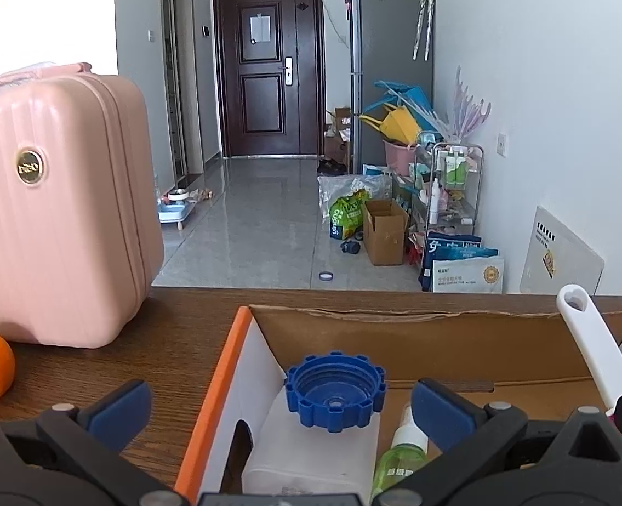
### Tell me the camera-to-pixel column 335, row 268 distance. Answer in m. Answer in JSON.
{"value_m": 2.14}

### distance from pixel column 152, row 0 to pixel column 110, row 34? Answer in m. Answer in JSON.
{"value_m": 0.74}

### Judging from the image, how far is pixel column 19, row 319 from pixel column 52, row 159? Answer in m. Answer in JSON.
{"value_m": 0.16}

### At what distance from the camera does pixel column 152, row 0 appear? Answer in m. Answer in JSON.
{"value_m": 2.52}

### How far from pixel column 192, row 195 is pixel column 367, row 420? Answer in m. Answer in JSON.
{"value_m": 2.92}

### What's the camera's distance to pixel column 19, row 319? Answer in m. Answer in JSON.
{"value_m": 0.30}

